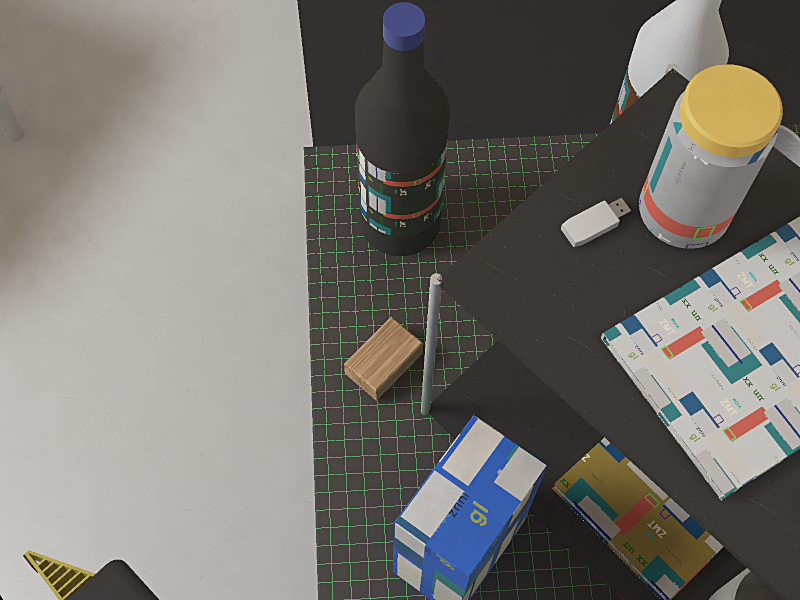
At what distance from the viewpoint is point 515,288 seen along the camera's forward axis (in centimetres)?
79.4

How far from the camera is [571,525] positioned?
0.993m

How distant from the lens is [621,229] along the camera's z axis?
813 millimetres

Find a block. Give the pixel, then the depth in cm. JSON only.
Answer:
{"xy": [383, 358], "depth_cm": 103.2}

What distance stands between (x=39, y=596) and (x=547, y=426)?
87.7cm

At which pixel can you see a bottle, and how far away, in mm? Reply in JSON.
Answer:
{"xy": [401, 141], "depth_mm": 928}

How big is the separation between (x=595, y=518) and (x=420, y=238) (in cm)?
29.3

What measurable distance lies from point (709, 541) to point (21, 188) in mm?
1269

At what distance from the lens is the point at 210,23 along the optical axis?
1980mm

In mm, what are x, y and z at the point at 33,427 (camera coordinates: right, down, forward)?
(-520, 181, 1688)

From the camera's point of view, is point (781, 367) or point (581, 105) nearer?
point (781, 367)

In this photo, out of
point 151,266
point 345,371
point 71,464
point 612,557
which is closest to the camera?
point 612,557

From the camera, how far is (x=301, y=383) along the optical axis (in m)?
1.718

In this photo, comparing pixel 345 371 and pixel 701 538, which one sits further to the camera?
pixel 345 371

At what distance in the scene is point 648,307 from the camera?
2.555 feet

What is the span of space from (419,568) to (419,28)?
1.309 ft

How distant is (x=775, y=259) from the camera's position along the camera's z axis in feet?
2.606

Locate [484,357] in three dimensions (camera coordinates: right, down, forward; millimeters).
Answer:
(75, 51, 1055)

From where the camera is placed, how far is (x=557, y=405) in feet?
3.402
